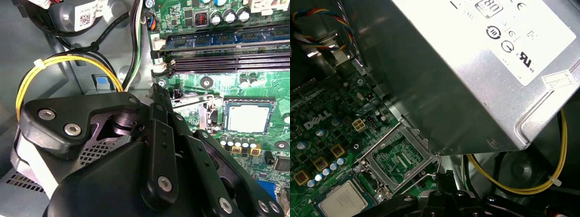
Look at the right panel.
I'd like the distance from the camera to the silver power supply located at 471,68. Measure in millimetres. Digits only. 68
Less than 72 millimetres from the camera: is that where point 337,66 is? No.
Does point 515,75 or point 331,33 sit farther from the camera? point 331,33
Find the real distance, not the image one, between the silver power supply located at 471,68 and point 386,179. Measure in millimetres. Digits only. 155
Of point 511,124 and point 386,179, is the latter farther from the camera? Yes.
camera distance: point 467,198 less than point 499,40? No.
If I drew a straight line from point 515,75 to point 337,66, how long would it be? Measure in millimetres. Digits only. 167
